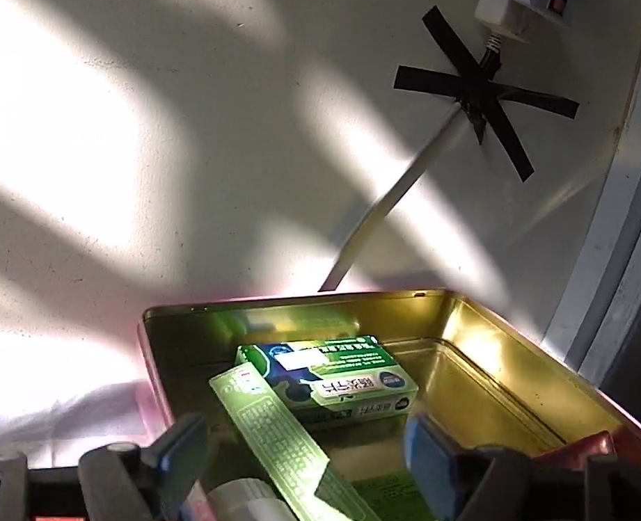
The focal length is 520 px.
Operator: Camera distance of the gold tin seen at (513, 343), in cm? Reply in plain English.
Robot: The gold tin seen at (513, 343) has a depth from the camera of 44.3 cm.
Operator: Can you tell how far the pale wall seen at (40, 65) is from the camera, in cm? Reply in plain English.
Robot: In camera coordinates, the pale wall seen at (40, 65) has a depth of 26.8 cm.
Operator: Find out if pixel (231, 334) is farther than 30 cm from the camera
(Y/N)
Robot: Y
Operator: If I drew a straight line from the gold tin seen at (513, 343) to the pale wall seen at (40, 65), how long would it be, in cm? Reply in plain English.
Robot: Going straight from the gold tin seen at (513, 343) to the pale wall seen at (40, 65) covers 43.0 cm.
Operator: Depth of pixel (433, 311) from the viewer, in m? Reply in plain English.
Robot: Pixel (433, 311) has a depth from the camera of 0.502 m.
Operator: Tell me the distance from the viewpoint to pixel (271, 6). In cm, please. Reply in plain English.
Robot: Along the camera's viewing axis, pixel (271, 6) is 31.8 cm out.
